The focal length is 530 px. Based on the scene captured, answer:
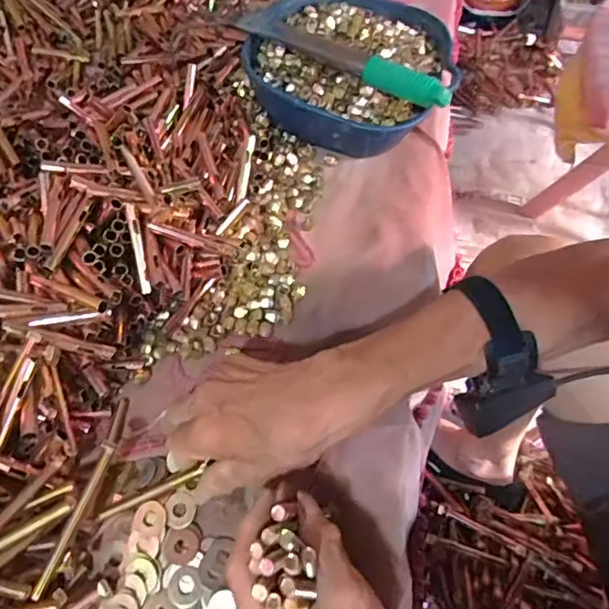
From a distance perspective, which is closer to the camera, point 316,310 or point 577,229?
point 316,310

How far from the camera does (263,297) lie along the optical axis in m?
0.505

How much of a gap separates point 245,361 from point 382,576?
180mm

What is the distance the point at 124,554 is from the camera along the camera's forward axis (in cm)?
41.0

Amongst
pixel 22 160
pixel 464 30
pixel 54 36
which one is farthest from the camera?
pixel 464 30

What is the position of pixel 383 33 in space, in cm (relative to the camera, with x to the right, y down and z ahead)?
(8.7, -30.8, 58.0)

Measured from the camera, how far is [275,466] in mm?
365

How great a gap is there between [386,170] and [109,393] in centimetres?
37.0

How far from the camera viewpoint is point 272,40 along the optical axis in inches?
21.91

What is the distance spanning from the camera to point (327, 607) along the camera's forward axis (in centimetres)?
31.7

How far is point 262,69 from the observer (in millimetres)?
562

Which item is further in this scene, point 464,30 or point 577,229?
point 464,30

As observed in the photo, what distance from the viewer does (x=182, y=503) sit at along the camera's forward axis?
0.417 metres

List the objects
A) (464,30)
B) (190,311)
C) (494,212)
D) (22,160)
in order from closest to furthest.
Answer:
(190,311)
(22,160)
(494,212)
(464,30)

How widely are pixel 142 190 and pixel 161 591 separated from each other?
32.7cm

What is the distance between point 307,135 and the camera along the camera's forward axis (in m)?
0.588

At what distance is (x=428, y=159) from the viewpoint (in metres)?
0.591

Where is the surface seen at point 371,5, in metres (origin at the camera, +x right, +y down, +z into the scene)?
(0.080, -0.366, 0.620)

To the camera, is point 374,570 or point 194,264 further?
point 194,264

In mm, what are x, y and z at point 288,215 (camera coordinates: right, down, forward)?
(-18, -97, 557)

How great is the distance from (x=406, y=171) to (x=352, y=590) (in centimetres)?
41.7

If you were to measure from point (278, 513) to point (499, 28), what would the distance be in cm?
151.1

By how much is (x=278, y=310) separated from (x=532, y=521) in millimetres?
523
